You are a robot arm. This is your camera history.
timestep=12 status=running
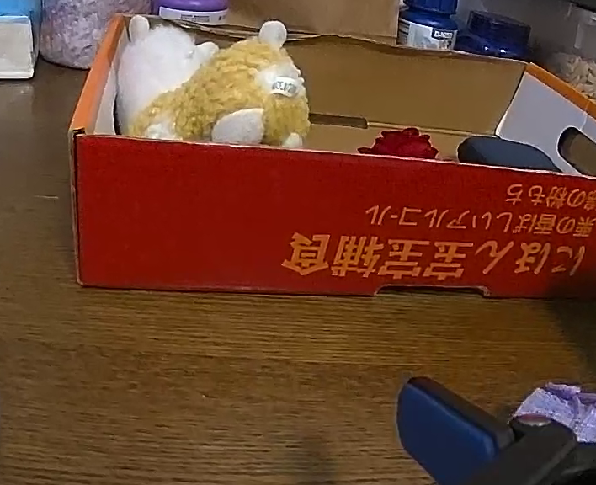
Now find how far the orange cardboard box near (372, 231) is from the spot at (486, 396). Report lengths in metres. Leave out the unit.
0.081

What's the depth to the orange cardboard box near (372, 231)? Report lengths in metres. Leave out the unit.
0.258

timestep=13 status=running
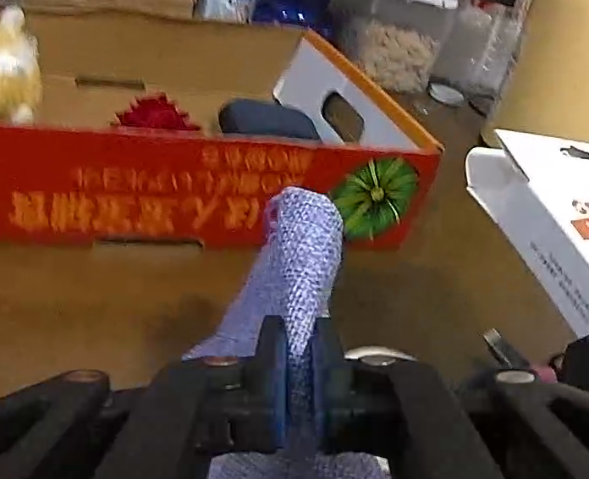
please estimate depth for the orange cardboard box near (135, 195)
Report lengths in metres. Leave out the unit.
0.301

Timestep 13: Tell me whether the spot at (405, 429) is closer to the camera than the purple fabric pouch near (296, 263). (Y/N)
Y

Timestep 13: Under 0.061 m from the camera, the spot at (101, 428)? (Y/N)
N

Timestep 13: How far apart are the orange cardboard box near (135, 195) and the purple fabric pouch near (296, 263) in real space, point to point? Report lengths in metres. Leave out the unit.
0.163

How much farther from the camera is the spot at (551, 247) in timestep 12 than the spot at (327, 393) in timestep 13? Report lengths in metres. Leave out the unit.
0.180

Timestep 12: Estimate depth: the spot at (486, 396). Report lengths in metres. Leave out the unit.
0.236

